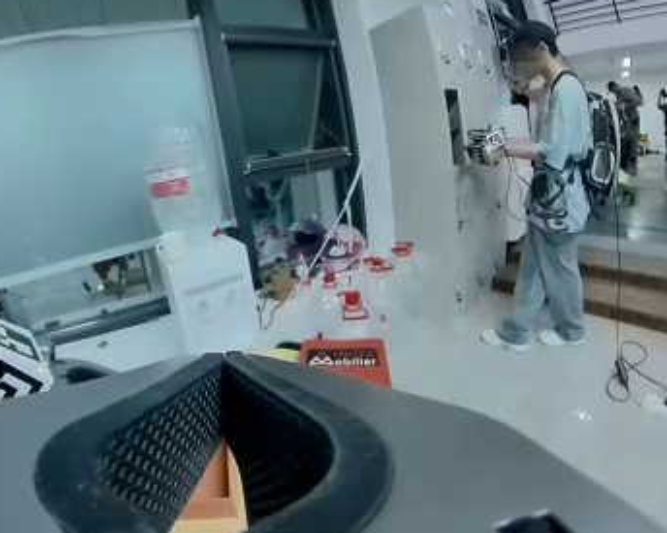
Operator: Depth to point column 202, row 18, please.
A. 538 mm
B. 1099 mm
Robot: B. 1099 mm
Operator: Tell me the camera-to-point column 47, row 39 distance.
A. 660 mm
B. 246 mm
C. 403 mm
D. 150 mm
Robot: A. 660 mm
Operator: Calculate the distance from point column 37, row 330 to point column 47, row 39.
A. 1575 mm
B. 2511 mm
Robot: A. 1575 mm
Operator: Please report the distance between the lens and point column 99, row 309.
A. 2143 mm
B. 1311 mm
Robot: B. 1311 mm
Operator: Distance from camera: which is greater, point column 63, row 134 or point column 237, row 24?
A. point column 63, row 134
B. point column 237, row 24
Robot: B. point column 237, row 24
